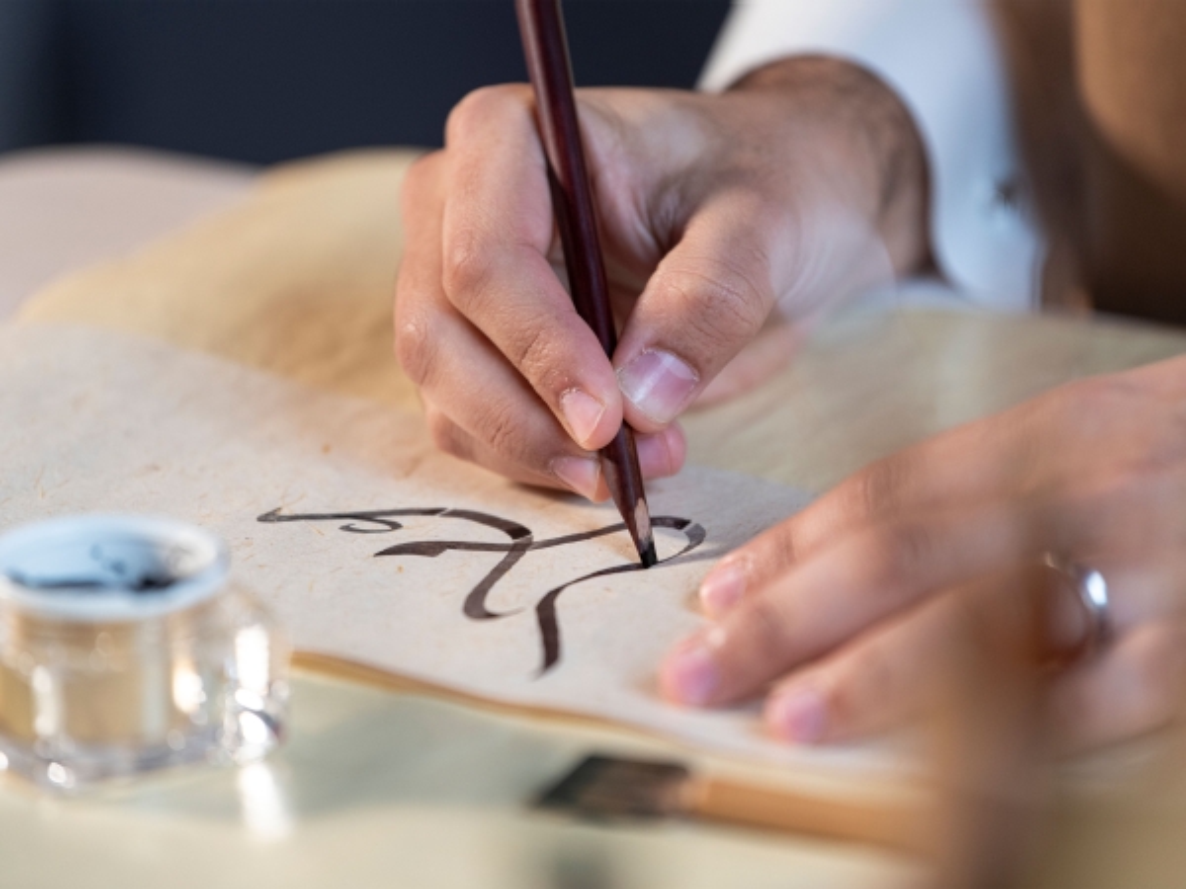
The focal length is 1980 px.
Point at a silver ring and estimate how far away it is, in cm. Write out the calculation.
Location: (1090, 599)
Endpoints: (1072, 562), (1103, 643)
Size in the image = √((1103 − 1072)² + (643 − 562)²) = 87 px
Actual size ≈ 1.7 cm
Distance = focal length × actual size / size in the image = 1980 × 1.7 / 87 = 38.7 cm
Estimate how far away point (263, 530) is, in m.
0.455
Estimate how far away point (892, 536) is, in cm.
40.3
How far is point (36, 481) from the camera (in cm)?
47.8
